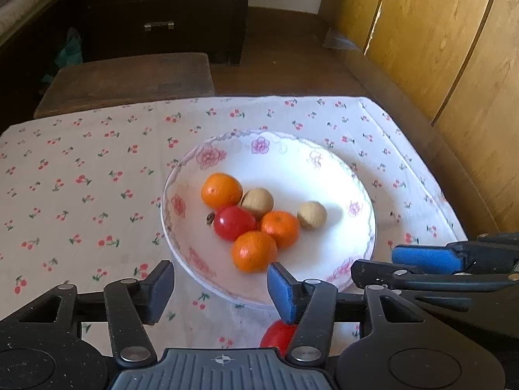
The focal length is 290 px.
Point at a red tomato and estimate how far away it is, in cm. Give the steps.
Location: (233, 221)
Edge pixels: (214, 231), (249, 212)
Size in pixels = √((249 − 214)² + (231 − 212)²) = 40 px
Physical size ≈ 3.2 cm
Depth = focal length × physical size / size in pixels = 290 × 3.2 / 40 = 23.2 cm
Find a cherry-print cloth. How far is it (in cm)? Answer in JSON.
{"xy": [63, 202], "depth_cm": 26.8}
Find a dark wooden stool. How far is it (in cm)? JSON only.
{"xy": [146, 78], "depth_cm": 41.9}
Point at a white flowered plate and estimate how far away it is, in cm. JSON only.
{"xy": [293, 167], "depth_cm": 29.7}
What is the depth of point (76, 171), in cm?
29.7
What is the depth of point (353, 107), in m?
0.40
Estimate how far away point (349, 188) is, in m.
0.26
